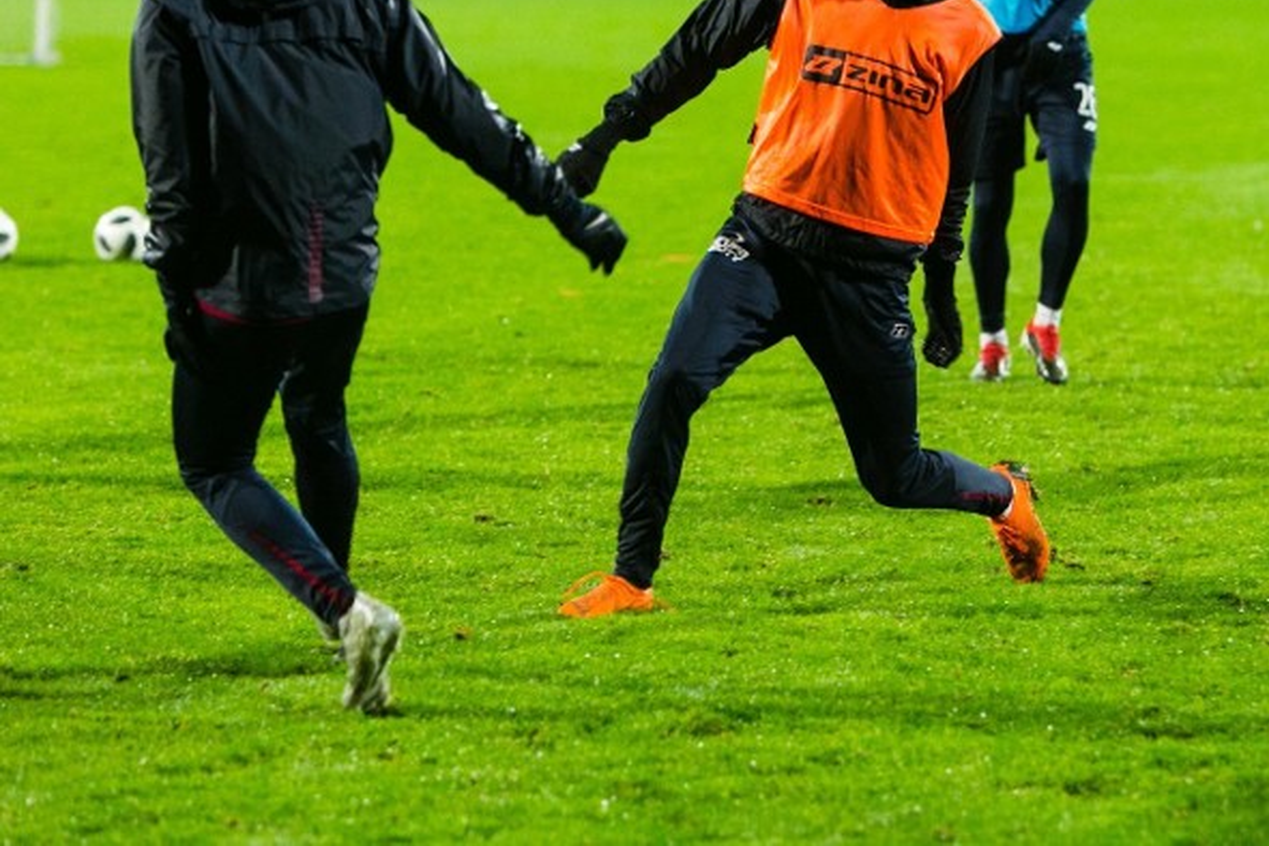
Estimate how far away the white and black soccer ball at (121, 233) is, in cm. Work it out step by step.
Edges: (121, 205), (121, 261)
Real size ≈ 26.4 cm
Apparent size = 261 - 205 = 56 px
Focal length ≈ 5060 px
Depth = focal length * real size / apparent size = 5060 * 26.4 / 56 = 2385.4 cm
